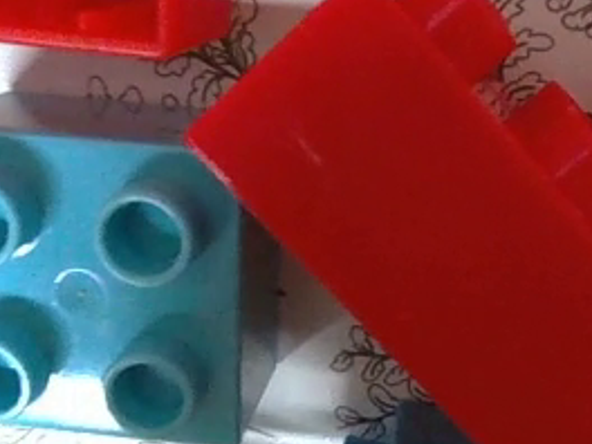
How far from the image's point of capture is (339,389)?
108mm

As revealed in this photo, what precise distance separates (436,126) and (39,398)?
50mm

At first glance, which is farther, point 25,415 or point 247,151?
point 25,415

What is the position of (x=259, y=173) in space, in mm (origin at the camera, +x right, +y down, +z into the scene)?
(-3, -4, 68)

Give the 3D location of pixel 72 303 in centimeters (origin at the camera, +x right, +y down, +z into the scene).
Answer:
(-2.1, 0.8, 8.8)

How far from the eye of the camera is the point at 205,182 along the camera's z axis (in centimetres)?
8.2

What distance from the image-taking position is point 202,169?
0.268ft

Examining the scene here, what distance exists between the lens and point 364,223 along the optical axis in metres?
0.068

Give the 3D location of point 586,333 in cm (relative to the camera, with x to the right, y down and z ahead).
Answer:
(2.3, 0.9, 6.7)

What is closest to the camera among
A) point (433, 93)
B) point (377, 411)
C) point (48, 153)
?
point (433, 93)

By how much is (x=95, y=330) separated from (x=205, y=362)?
0.011 metres

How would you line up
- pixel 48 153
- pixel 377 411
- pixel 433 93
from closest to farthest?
pixel 433 93 < pixel 48 153 < pixel 377 411

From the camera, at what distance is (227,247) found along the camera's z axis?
8.4cm

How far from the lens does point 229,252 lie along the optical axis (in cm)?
8.4

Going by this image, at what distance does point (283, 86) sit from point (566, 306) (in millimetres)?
28

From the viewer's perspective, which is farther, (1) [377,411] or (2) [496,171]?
(1) [377,411]

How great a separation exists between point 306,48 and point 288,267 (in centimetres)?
4.3

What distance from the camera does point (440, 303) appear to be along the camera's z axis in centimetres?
6.9

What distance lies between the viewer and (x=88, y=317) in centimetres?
8.8

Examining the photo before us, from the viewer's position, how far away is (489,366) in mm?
70

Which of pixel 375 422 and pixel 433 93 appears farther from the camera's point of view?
pixel 375 422

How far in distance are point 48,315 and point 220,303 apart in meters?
0.017
